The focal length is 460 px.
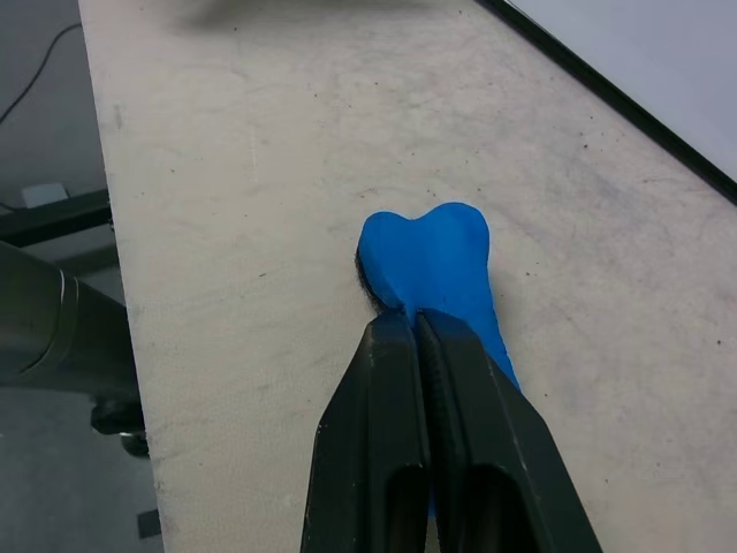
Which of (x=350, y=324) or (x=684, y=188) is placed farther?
(x=684, y=188)

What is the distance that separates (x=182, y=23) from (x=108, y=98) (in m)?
0.05

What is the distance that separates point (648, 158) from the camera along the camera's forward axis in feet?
0.57

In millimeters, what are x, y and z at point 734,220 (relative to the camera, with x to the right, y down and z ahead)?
(135, -20, 163)

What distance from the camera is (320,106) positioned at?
0.558 ft

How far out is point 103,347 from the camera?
36.5 cm

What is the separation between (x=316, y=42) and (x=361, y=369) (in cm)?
16.2

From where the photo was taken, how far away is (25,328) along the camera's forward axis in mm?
299

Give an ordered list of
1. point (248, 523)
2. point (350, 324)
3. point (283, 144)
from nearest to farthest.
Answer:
point (248, 523) → point (350, 324) → point (283, 144)

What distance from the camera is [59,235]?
80.1cm

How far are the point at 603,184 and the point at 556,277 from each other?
4.9cm

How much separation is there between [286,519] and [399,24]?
19.7 cm

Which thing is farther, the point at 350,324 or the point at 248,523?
the point at 350,324

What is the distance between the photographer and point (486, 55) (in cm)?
19.6

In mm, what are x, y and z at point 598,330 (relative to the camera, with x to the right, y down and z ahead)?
(70, 16, 134)

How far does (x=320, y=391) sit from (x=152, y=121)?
0.11 m

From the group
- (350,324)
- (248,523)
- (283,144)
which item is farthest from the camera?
(283,144)

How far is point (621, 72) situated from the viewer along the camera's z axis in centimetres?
17.6

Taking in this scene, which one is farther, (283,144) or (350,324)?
(283,144)

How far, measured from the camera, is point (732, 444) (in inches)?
4.80

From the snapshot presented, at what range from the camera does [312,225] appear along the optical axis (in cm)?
14.2

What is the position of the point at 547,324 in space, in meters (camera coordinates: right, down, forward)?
(0.055, 0.014, 0.134)

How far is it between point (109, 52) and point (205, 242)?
0.320 ft
